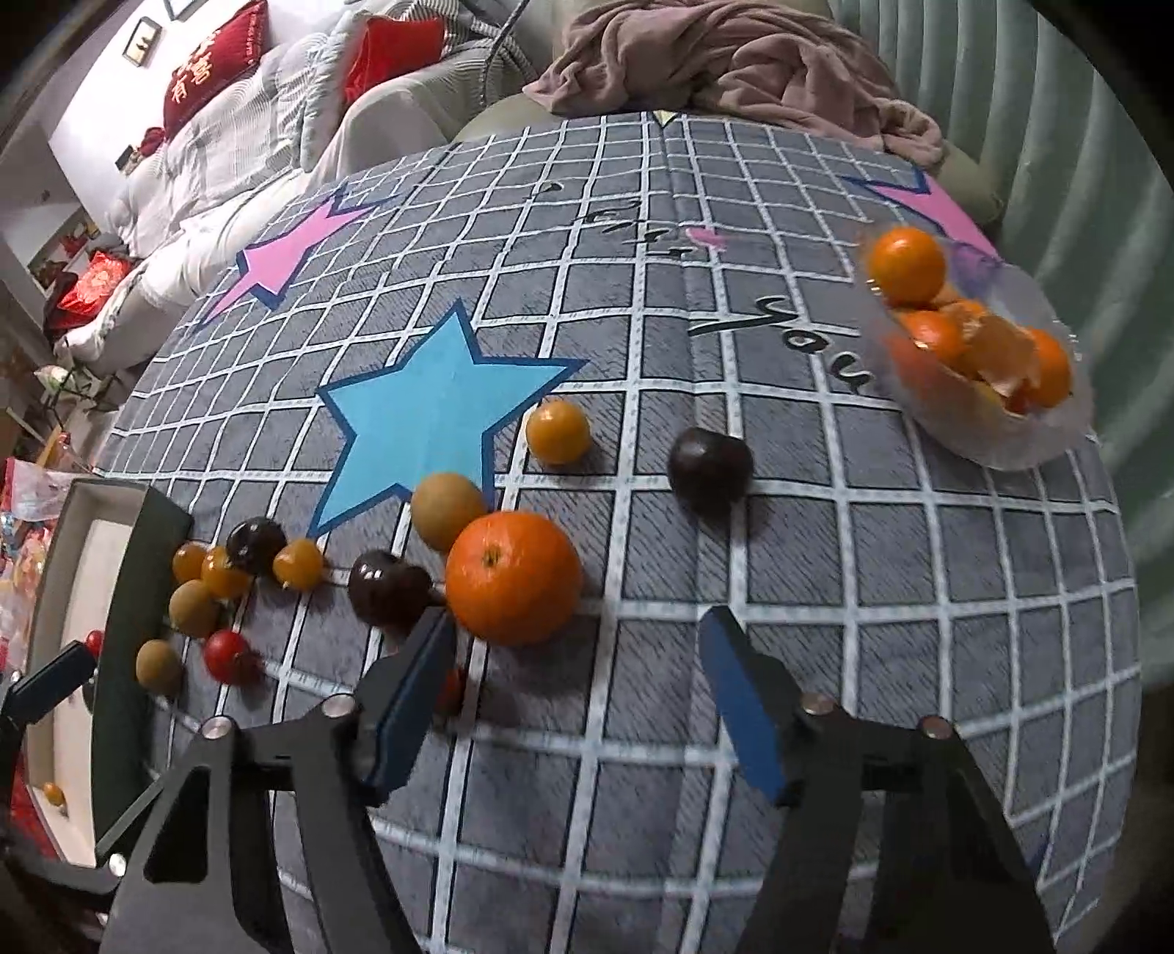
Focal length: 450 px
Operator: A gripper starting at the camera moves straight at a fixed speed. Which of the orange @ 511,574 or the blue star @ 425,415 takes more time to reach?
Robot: The blue star
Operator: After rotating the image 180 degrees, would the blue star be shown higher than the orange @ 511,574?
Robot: No
